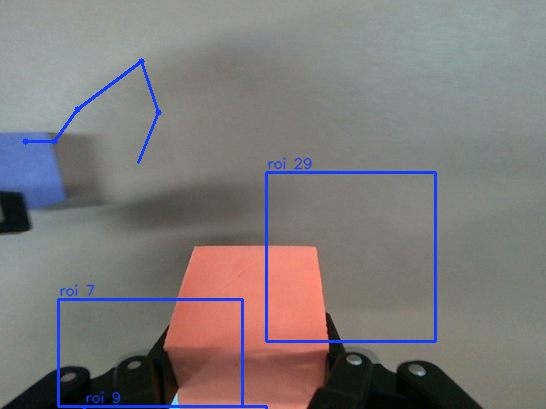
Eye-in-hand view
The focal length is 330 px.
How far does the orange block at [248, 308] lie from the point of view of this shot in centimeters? 13.6
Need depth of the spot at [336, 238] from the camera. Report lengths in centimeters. 26.4
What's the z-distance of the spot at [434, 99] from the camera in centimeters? 23.2
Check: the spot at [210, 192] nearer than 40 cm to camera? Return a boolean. true
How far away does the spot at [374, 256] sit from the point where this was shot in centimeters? 26.5
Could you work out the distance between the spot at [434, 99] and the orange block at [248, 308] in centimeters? 19.6
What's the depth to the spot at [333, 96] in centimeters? 23.6
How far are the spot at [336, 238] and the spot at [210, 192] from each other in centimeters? 10.7
